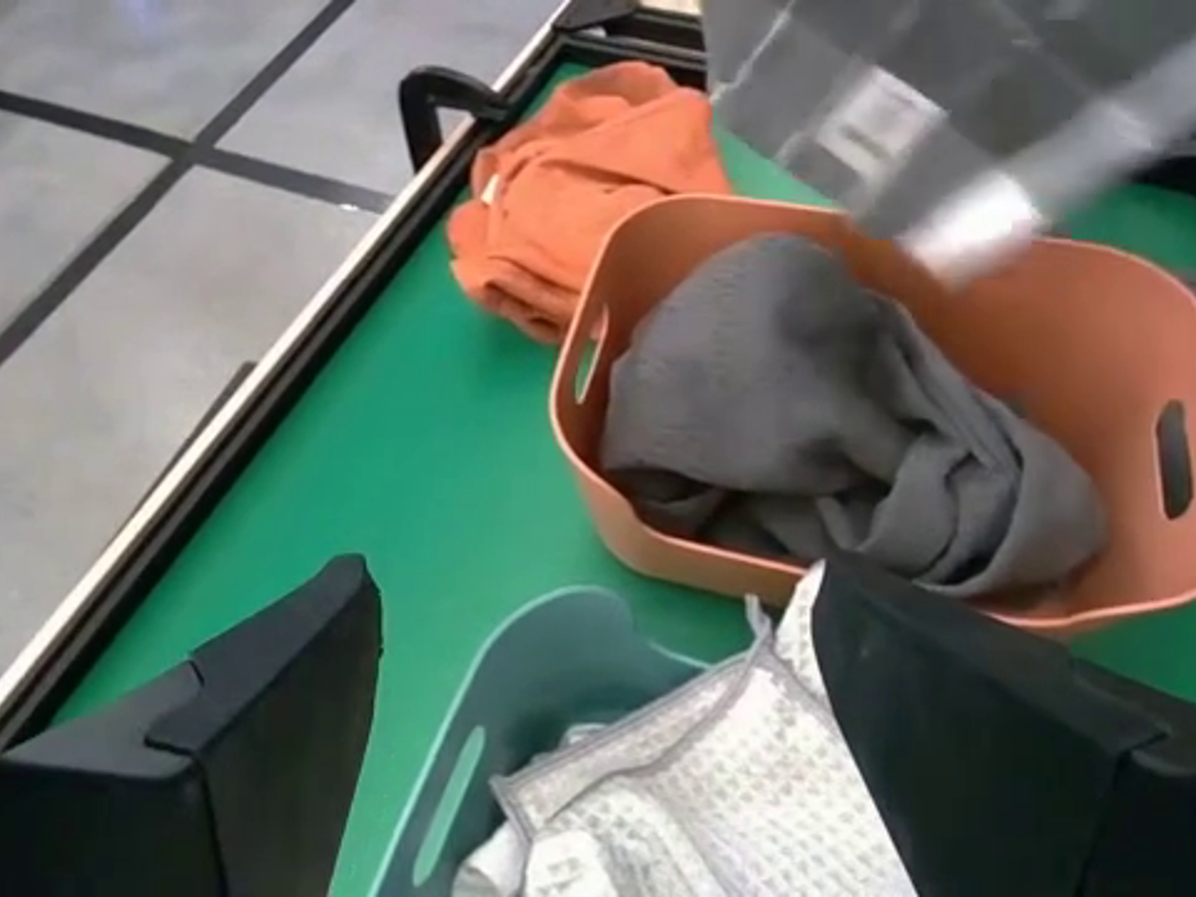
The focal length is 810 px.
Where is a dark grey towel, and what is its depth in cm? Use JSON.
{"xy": [803, 437], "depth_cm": 37.7}
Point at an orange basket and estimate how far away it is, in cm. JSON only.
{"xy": [1080, 335], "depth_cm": 39.7}
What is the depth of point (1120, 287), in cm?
37.9
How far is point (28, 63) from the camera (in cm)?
252.6
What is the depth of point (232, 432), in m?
0.515
